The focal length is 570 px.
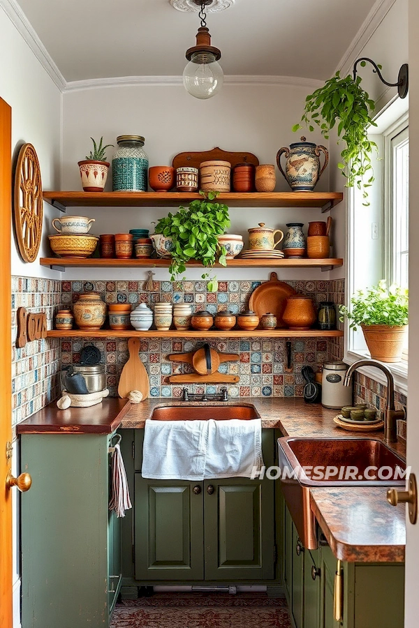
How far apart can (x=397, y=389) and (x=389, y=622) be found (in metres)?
0.92

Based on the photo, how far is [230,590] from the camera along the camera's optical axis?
2840mm

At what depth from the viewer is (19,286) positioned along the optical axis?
250 cm

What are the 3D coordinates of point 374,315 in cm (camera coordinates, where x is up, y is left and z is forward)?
(0, -67, 232)

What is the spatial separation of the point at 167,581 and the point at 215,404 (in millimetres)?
913

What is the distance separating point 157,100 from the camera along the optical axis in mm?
3240

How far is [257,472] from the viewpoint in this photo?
8.82 feet

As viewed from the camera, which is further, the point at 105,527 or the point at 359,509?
the point at 105,527

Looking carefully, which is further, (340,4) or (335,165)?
(335,165)

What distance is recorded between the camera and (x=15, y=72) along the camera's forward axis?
7.92 ft

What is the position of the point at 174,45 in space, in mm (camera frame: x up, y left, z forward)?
(1306, 171, 2781)

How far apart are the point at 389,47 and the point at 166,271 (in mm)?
1595

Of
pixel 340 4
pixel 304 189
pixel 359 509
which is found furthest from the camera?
pixel 304 189

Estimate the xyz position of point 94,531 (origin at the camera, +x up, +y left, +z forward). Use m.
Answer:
(-0.94, 0.49, 2.46)

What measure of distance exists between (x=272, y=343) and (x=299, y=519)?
60.4 inches

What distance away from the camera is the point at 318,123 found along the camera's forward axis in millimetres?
2510

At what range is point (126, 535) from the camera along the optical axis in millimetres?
2770

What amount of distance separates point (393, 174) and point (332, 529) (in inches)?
67.5

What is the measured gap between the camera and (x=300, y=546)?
85.0 inches

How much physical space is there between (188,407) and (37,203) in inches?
51.7

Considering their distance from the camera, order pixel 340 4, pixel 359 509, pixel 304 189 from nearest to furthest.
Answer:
pixel 359 509 < pixel 340 4 < pixel 304 189

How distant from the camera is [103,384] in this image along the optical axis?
3.04 m

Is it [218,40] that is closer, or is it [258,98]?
[218,40]
